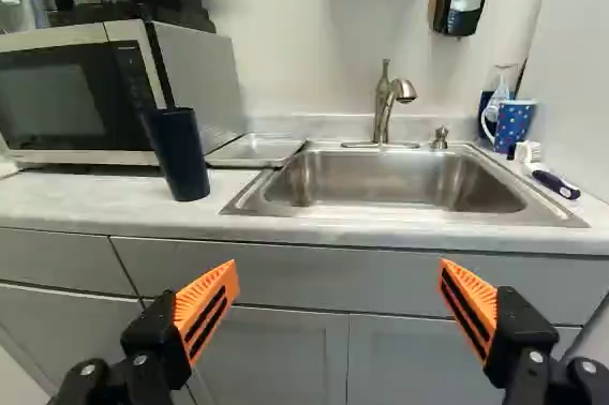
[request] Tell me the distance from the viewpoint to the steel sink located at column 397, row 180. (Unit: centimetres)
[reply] The steel sink located at column 397, row 180 sits about 82.5 centimetres away.
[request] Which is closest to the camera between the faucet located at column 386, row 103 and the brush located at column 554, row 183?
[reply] That's the brush.
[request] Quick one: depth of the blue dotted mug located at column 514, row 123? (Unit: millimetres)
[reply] I'd estimate 713 millimetres.
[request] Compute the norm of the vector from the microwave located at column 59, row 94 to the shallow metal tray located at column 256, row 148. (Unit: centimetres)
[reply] Best guess: 43.7 centimetres.
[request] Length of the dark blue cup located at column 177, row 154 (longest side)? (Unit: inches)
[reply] Best guess, 6.7 inches.
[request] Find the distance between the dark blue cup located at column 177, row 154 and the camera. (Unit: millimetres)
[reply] The camera is 455 millimetres from the dark blue cup located at column 177, row 154.
